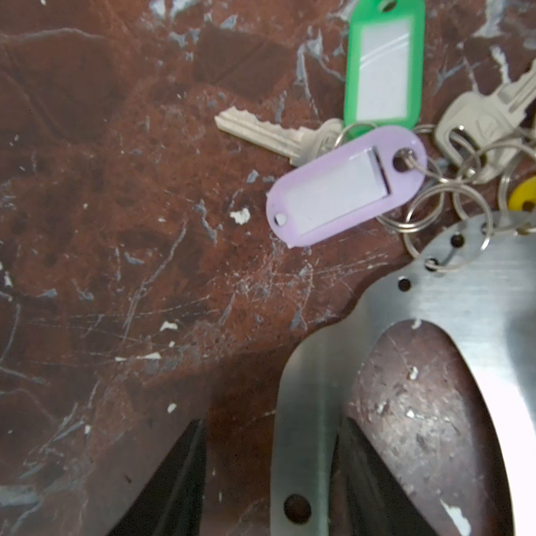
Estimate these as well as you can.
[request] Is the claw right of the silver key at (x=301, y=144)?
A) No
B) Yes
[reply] A) No
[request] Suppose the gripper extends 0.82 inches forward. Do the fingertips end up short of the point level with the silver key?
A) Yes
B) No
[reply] A) Yes
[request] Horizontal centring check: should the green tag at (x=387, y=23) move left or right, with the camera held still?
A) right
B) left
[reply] B) left
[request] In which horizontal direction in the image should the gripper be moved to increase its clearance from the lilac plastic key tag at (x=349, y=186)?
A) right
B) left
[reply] B) left
